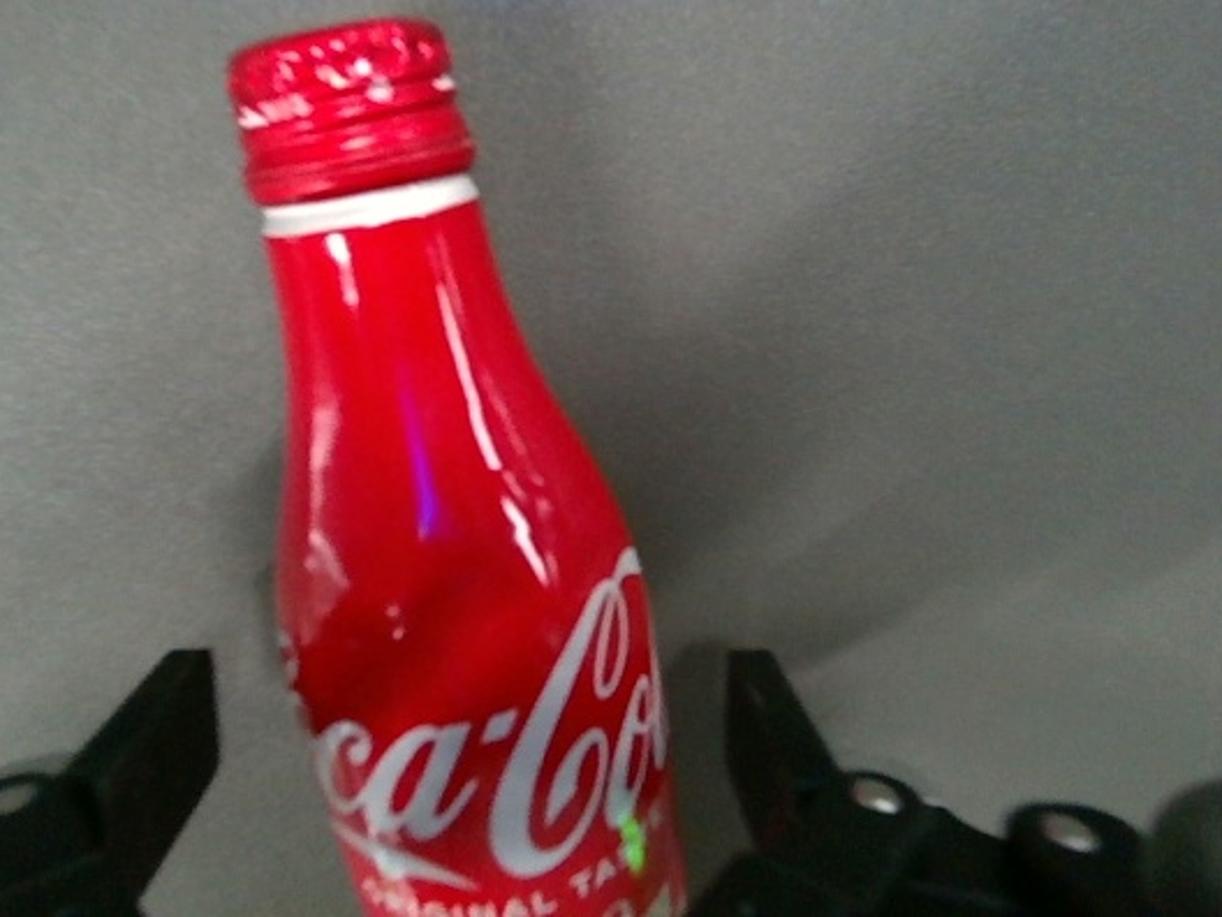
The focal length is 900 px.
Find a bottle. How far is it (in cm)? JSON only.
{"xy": [468, 649], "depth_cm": 10.7}
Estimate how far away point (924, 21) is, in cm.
13.4
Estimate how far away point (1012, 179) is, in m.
0.140
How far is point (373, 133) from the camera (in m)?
0.106
